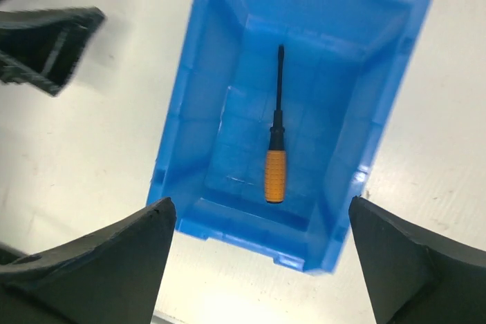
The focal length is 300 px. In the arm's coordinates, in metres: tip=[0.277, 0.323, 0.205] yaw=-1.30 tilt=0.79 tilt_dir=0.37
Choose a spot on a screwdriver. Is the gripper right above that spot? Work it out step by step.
Screwdriver: at (274, 181)
Spot straight below the gripper: (281, 170)
Offset right in the image ≈ -0.007 m
Offset up in the image ≈ -0.011 m
Image right, in the arm's axes = (cos(yaw), sin(yaw)) = (cos(-1.30), sin(-1.30)) = (0.267, -0.964)
Image up, in the arm's axes = (-sin(yaw), cos(yaw)) = (0.964, 0.267)
Move = offset right × image right + offset up × image up = -0.007 × (0.267, -0.964) + (-0.011) × (0.964, 0.267) = (-0.012, 0.004) m
Goal = tip + move = (0.277, 0.323) + (-0.012, 0.004) = (0.265, 0.327) m
Length of the move = √((-0.012)² + 0.004²) = 0.013 m
Lined up (within 0.02 m)? 0.013 < 0.02, so yes
